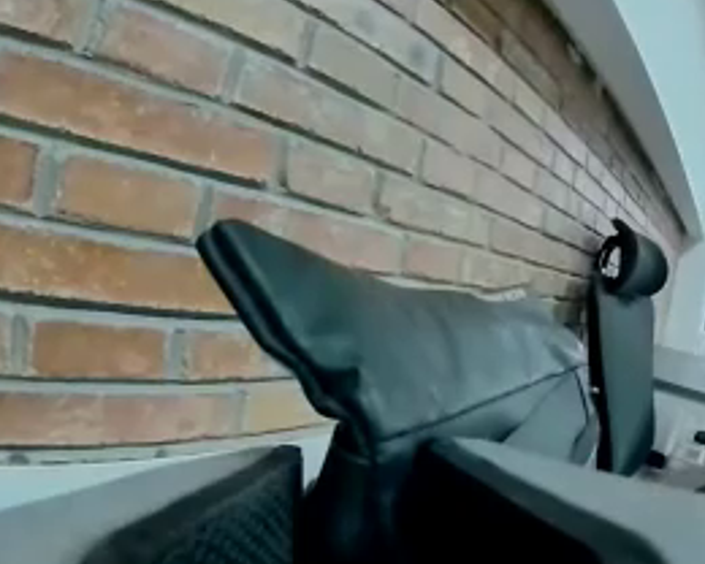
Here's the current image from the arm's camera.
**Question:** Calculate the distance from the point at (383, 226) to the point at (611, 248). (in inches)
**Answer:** 30.8 in

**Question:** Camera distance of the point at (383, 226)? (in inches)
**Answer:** 17.7 in

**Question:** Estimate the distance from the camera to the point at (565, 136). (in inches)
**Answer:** 28.4 in

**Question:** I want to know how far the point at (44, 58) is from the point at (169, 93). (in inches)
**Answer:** 3.7 in

